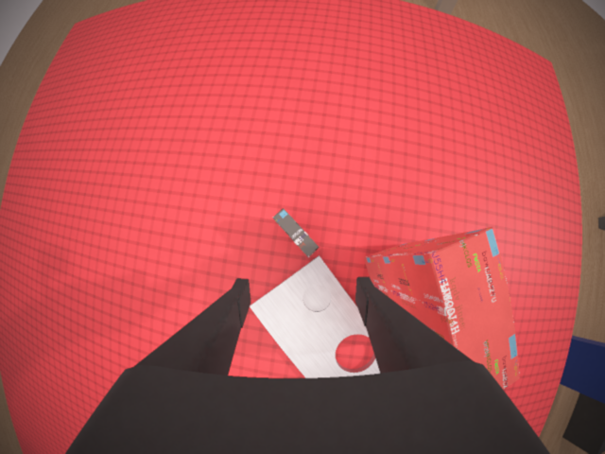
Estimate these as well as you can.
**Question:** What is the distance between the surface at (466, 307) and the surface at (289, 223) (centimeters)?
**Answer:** 14.3

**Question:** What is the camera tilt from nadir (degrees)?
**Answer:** 7

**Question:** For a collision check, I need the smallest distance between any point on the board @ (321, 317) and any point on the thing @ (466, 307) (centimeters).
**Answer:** 0.5

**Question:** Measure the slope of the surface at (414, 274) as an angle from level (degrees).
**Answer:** 90

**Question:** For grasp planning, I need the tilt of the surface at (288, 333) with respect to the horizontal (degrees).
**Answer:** 0

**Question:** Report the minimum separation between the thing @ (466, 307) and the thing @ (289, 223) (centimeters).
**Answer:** 4.9

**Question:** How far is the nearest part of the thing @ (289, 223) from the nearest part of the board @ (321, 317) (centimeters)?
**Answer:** 0.5

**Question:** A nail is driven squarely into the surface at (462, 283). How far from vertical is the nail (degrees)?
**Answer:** 0

